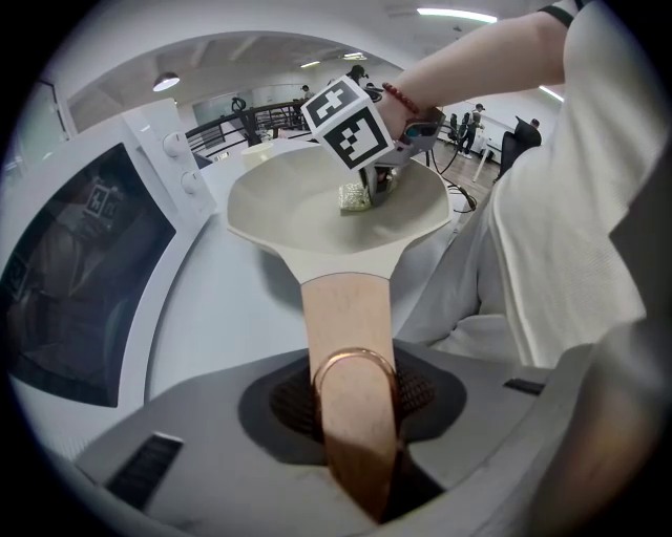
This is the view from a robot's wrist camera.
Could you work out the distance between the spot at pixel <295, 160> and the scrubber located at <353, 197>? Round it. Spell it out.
Fourteen centimetres

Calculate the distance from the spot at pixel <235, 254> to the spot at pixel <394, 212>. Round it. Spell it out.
Twenty-six centimetres

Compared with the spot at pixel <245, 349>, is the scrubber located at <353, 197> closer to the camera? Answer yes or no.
No

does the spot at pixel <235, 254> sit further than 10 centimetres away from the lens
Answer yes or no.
Yes

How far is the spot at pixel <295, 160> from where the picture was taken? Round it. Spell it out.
Twenty-seven centimetres

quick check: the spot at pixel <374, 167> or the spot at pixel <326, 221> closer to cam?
The spot at pixel <374, 167>

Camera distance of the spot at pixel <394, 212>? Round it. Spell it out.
Twenty-five centimetres

